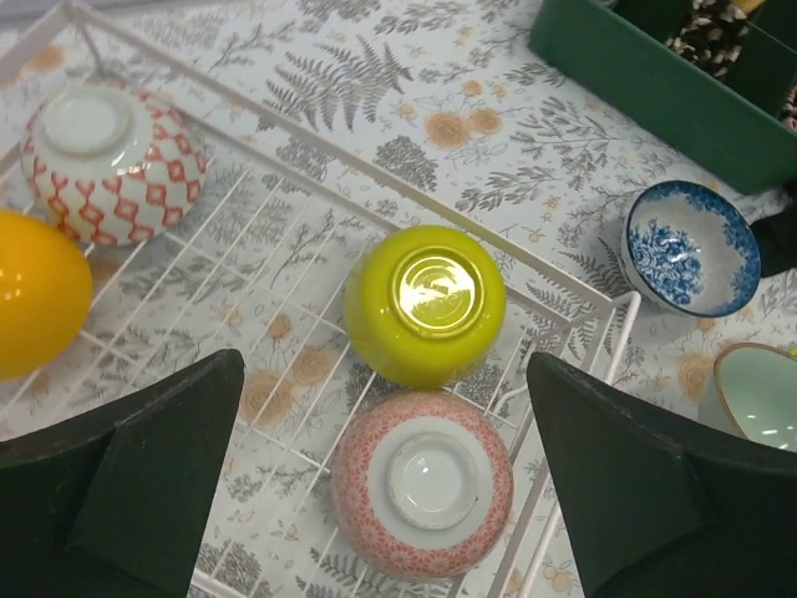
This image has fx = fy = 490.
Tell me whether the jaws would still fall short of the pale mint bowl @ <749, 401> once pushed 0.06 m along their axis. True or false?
True
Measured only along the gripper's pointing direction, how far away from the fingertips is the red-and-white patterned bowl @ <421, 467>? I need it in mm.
About 18 mm along the axis.
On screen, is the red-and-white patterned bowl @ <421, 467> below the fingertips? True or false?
True.
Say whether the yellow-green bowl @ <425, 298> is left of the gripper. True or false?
False
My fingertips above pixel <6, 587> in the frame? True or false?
True.
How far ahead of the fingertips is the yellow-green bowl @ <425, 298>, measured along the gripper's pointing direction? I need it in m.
Looks like 0.108 m.
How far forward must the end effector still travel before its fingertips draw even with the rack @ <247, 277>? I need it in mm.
178 mm forward.
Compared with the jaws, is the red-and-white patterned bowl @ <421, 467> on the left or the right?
The answer is right.
